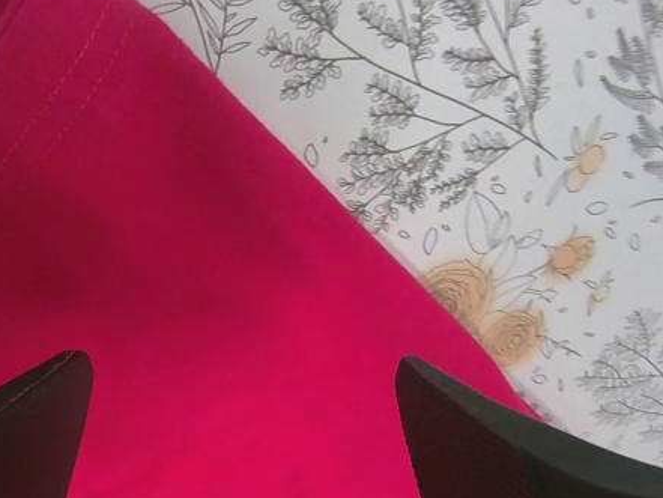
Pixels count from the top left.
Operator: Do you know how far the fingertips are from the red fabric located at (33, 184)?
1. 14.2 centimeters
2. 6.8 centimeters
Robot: 2
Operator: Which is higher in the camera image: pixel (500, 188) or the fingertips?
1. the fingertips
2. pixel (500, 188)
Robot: 2
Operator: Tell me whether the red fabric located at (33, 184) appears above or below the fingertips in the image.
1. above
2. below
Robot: 1
